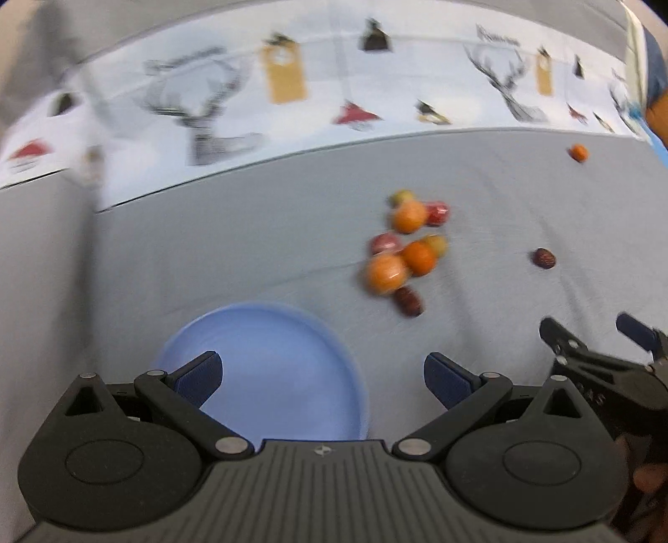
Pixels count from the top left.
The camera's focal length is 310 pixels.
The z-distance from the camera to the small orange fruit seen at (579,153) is 471mm.
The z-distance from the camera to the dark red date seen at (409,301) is 312mm.
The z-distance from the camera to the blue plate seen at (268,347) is 291mm.
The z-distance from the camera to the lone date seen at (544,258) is 338mm.
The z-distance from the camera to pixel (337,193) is 412mm.
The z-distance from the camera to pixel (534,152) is 479mm.
